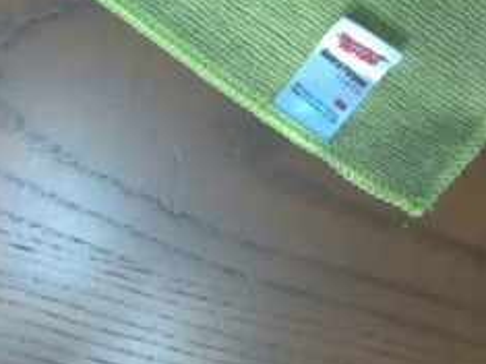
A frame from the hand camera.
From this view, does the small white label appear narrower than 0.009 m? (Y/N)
N

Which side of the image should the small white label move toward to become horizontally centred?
left

